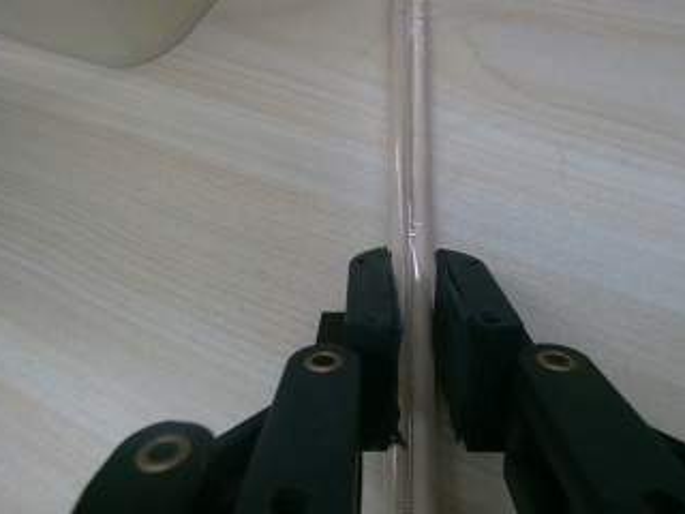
In this picture, how far from the camera is the spot at pixel (555, 67)? Report lengths in millimeters.
Answer: 135 mm
What's the distance from my viewpoint to the spot at pixel (142, 39)? Report lengths in millimeters.
Answer: 161 mm
How far apart, point to point, are the spot at pixel (414, 157) and the spot at pixel (142, 39)? Report lengths in millimeters.
Answer: 103 mm
Tell me how far it is between the spot at pixel (598, 198) and the spot at pixel (555, 67). Report lengths in millimeters.
Answer: 45 mm
How far back from the lens is the spot at pixel (508, 142)? Report lengths in millimeters.
Answer: 129 mm
